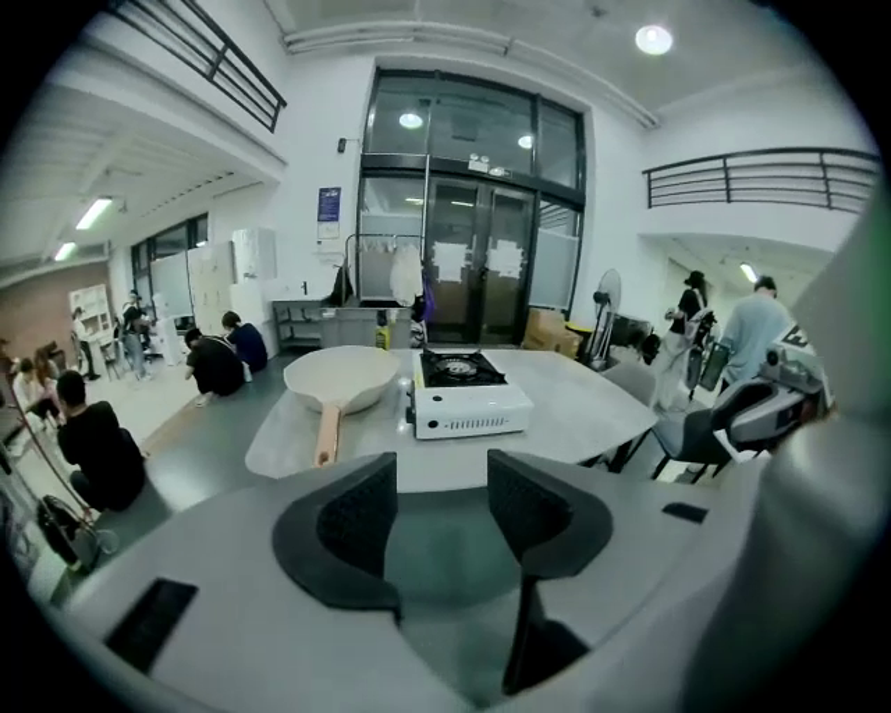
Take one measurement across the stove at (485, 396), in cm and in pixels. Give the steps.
True span ≈ 26.4 cm
Opposite edges: (412, 393), (528, 399)
Span in the image = √((528 - 412)² + (399 - 393)²) = 116 px
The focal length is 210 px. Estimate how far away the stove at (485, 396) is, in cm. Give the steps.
Depth = focal length × true span / span in the image = 210 × 26.4 / 116 = 47.8 cm
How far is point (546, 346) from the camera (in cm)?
278.2
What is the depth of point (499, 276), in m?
3.100
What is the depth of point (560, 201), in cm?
277.5
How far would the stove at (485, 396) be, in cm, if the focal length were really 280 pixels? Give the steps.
Depth = focal length × true span / span in the image = 280 × 26.4 / 116 = 63.7 cm
